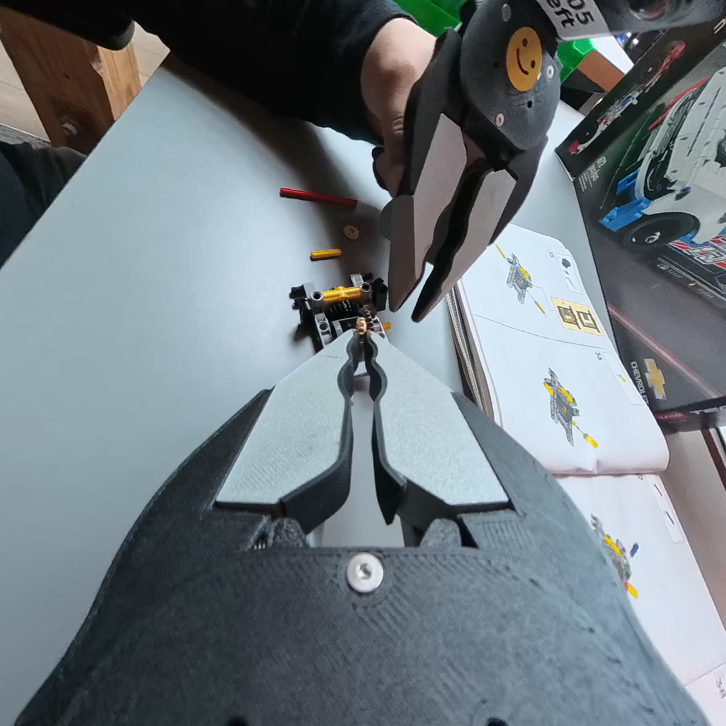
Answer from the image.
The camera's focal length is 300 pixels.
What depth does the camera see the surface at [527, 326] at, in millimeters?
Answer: roughly 275 mm
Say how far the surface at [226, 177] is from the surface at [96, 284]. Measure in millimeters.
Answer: roughly 117 mm
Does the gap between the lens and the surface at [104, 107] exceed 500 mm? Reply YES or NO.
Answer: YES
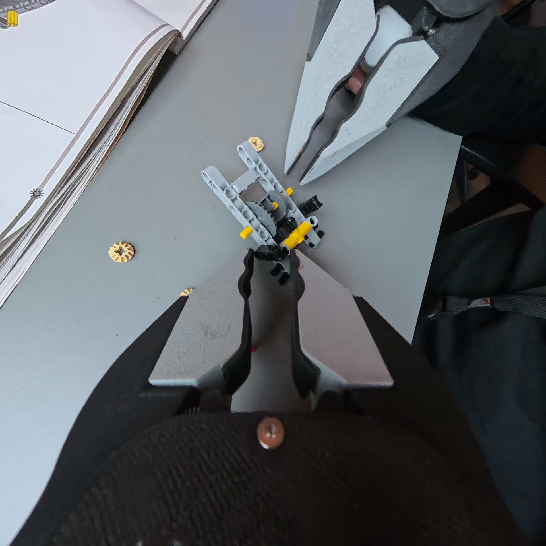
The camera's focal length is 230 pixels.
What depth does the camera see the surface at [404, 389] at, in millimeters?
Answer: roughly 62 mm
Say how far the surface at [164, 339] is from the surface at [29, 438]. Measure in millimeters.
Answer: roughly 104 mm
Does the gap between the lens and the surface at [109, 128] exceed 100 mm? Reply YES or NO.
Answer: YES
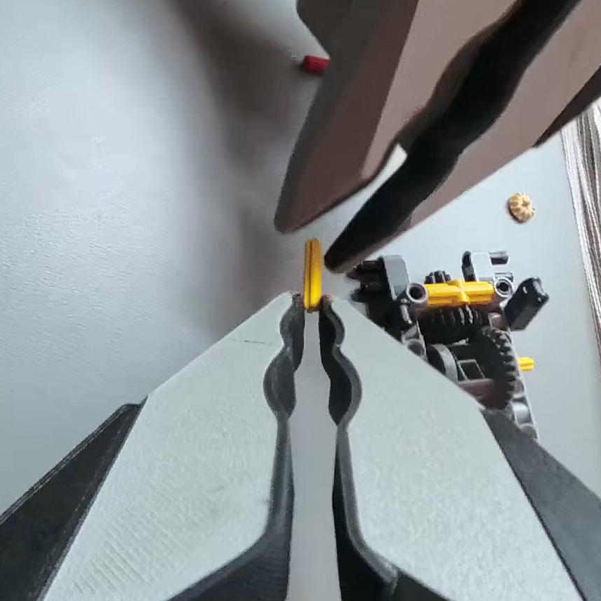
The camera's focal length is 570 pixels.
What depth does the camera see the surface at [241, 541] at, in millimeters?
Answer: roughly 70 mm
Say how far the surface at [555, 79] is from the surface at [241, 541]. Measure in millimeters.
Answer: roughly 142 mm
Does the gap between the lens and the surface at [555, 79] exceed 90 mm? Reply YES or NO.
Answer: YES
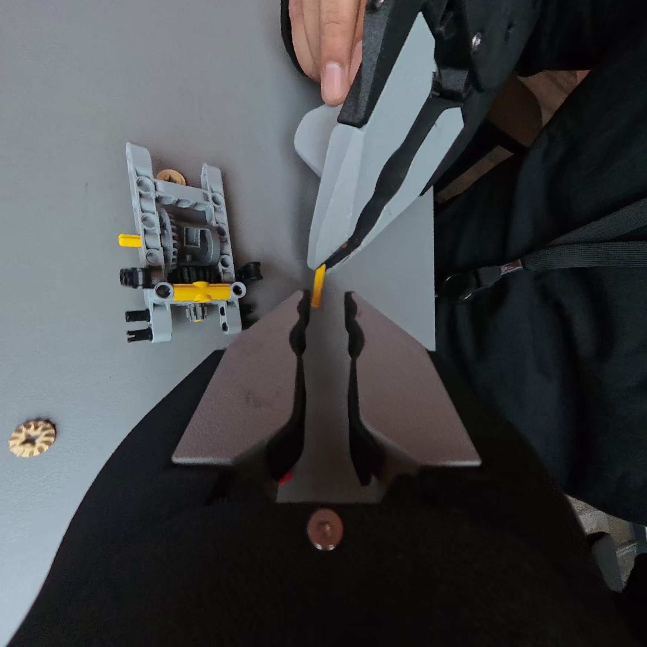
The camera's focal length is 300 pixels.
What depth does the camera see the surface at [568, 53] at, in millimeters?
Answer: roughly 252 mm
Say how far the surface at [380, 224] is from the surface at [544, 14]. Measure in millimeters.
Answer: roughly 279 mm
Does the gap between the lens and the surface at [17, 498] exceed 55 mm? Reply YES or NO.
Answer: YES
